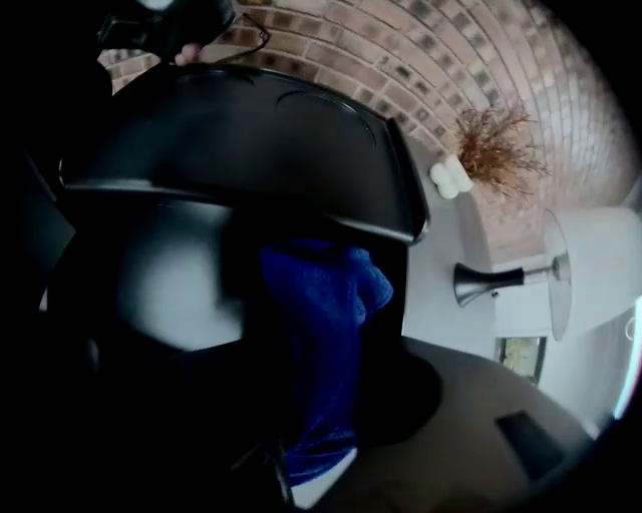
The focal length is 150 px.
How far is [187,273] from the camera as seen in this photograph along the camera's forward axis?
0.100m

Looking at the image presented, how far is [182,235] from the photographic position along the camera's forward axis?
103 mm

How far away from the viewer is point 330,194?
7.8 cm

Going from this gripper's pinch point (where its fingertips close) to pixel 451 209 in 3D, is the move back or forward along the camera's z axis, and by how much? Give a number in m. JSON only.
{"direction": "forward", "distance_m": 0.219}

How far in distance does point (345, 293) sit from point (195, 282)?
0.390 feet

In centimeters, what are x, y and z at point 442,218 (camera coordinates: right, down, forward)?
(27.4, -8.0, 28.4)

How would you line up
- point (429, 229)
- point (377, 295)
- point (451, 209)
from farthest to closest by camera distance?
point (451, 209) → point (429, 229) → point (377, 295)

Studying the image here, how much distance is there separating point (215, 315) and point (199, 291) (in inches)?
0.93

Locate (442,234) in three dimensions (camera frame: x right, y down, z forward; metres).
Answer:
(0.253, -0.040, 0.266)

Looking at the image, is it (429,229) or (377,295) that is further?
(429,229)

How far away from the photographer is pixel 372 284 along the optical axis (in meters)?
0.090

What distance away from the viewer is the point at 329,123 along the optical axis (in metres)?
0.095

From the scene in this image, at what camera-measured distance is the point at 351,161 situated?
90 mm

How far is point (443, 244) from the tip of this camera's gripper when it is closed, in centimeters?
30.7

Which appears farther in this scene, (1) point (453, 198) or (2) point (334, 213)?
(1) point (453, 198)

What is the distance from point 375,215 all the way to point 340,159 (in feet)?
0.146

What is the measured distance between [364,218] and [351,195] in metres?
0.022

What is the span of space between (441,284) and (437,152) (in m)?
0.588

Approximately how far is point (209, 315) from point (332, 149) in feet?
0.504

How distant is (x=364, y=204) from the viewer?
0.084 metres

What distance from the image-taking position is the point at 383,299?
9.1 cm

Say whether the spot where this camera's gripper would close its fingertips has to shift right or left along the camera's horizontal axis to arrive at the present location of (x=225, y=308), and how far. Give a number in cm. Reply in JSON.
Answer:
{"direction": "left", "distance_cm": 7.2}

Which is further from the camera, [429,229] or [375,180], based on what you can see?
[429,229]

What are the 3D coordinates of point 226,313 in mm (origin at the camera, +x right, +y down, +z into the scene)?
(-78, 48, 107)

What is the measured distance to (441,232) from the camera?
0.874ft

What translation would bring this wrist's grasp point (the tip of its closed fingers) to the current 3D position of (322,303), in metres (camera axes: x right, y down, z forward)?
(0.007, -0.029, -0.033)

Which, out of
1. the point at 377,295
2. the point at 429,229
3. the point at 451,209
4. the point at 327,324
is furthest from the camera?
the point at 451,209
